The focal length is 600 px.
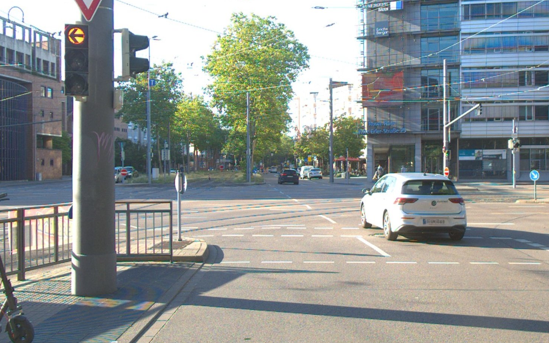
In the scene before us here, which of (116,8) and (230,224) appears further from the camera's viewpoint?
(230,224)

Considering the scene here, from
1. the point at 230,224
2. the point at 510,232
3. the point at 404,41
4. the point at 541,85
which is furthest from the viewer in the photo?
the point at 404,41

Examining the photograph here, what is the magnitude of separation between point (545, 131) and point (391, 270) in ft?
180

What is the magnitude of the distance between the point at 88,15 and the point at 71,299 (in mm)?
3235

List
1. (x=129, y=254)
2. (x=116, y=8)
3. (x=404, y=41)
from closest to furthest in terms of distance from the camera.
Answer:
1. (x=116, y=8)
2. (x=129, y=254)
3. (x=404, y=41)

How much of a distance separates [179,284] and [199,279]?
51 cm

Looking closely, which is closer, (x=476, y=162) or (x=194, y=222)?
(x=194, y=222)

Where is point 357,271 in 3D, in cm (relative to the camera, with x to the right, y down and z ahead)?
(127, 145, 914)

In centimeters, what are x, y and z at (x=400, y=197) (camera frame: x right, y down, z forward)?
(265, 52, 1262)

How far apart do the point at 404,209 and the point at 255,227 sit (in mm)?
4943

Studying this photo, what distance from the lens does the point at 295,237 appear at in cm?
1358

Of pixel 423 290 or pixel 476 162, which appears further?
pixel 476 162

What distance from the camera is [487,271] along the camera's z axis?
8938 millimetres

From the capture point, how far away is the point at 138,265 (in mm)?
9820

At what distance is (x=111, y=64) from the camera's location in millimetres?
7550

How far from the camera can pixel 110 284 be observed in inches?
297

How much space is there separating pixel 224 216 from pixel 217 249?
8.55 metres

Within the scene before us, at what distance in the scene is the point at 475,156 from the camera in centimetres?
6142

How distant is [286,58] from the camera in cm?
6585

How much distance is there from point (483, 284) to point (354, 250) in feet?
11.6

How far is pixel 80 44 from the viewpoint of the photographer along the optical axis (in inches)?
287

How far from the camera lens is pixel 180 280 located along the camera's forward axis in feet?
27.8

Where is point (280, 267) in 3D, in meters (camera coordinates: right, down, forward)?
(0.09, 1.44, 9.51)
